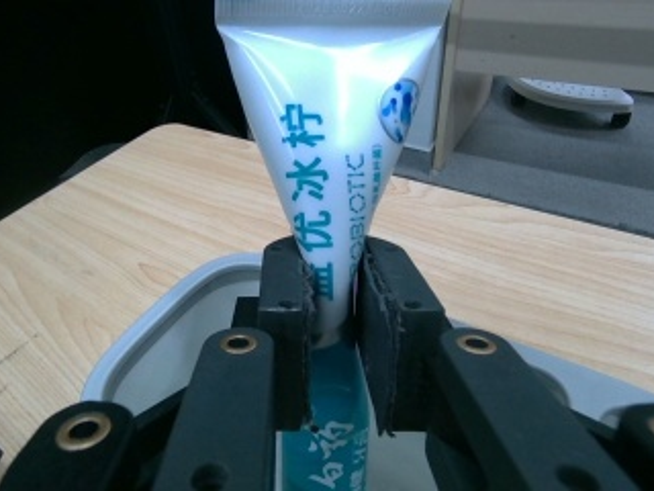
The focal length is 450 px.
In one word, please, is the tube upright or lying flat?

Upright

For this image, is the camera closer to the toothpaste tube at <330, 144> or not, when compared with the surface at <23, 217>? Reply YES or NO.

YES

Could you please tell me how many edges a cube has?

Twelve edges

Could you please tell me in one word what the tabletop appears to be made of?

Wood

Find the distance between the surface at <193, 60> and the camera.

52.6 inches

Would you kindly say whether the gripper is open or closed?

Closed around a tube

